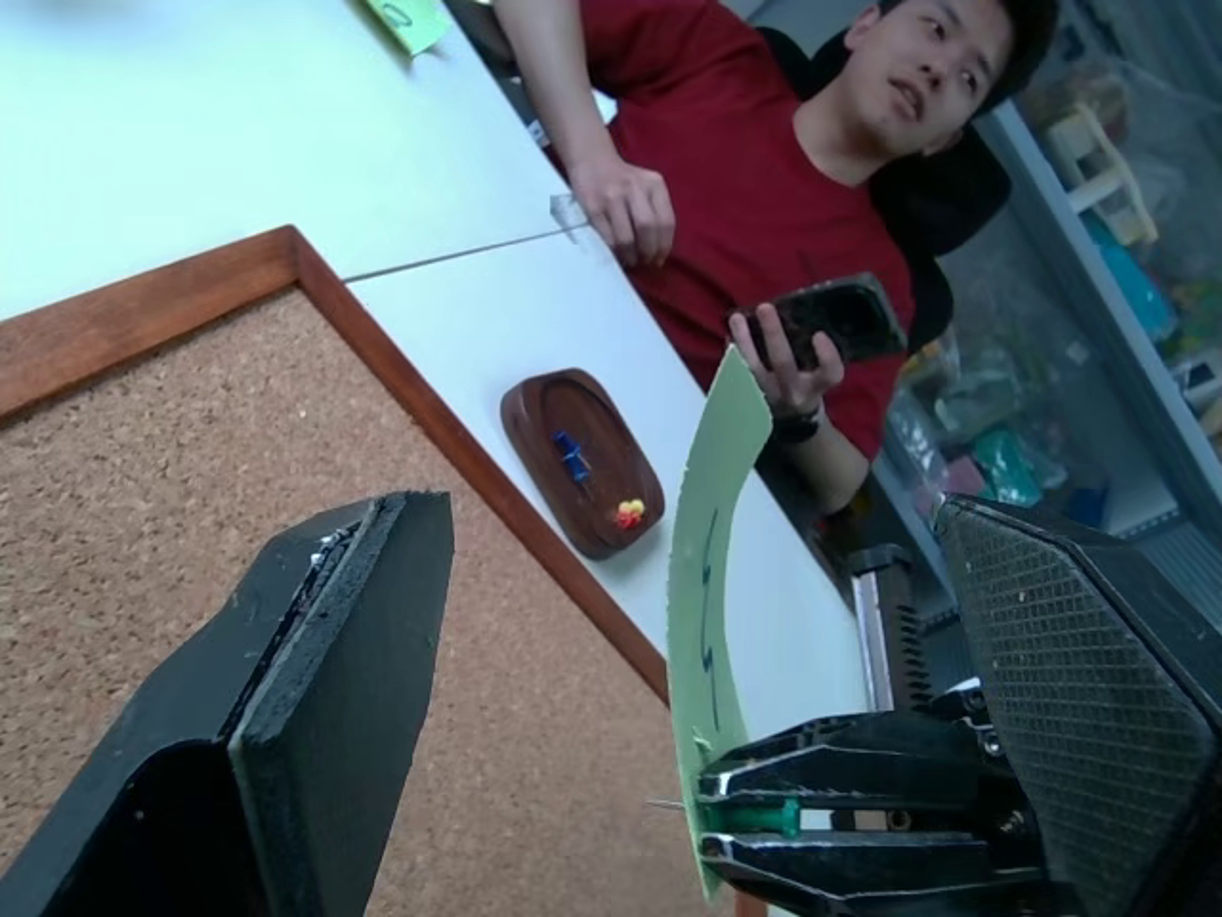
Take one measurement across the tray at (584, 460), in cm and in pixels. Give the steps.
Physical size ≈ 8.9 cm
Edges: (534, 376), (633, 542)
Size in the image = sqrt((633 - 534)^2 + (542 - 376)^2) = 193 px
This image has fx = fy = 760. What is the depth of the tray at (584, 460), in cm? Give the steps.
Distance from the camera = focal length * physical size / size in the image = 760 * 8.9 / 193 = 35.0 cm
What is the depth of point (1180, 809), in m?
0.061
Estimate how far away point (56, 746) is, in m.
0.135
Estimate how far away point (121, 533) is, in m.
0.161
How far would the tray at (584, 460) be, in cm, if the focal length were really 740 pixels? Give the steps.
Distance from the camera = focal length * physical size / size in the image = 740 * 8.9 / 193 = 34.1 cm
